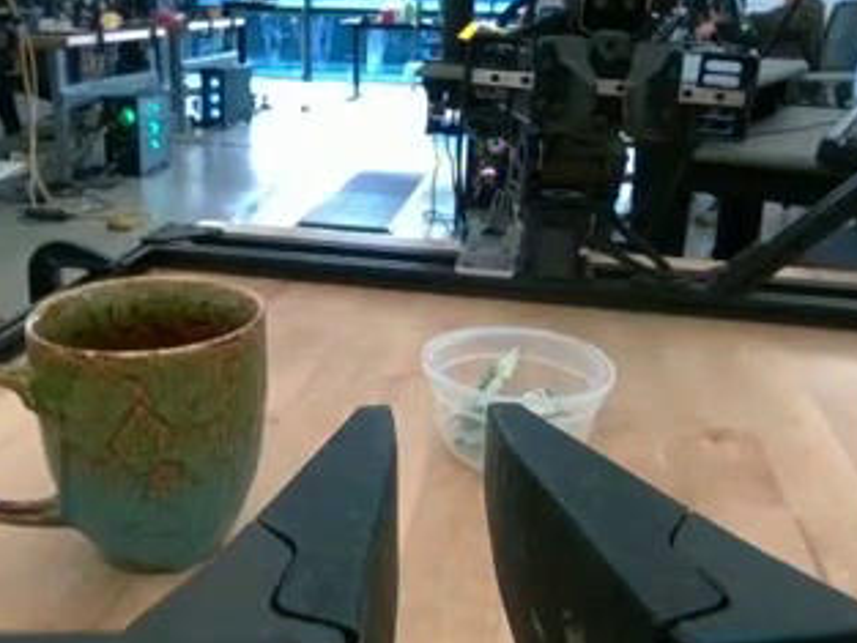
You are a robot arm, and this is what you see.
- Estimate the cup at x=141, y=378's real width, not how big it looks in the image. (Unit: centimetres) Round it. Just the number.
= 11
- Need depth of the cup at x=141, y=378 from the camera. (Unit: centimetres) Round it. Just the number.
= 34
